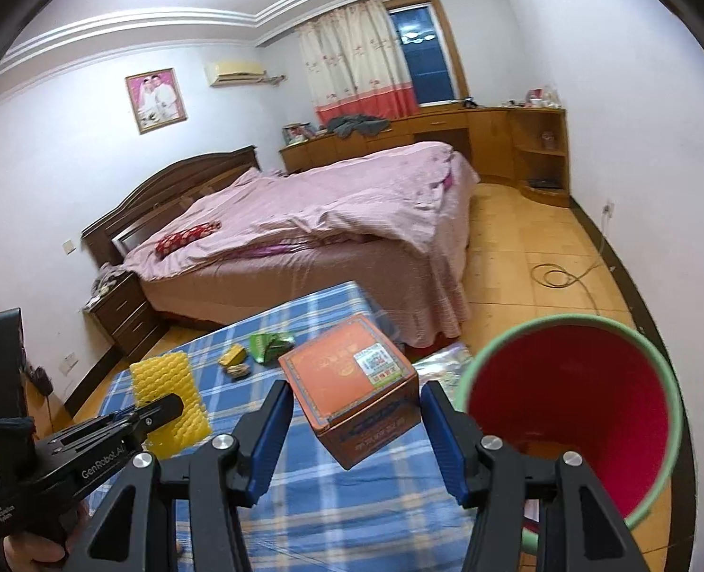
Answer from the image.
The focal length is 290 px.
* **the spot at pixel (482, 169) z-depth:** 8.5 feet
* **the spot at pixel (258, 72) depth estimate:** 9.1 feet
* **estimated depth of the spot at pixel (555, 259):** 4.3 feet
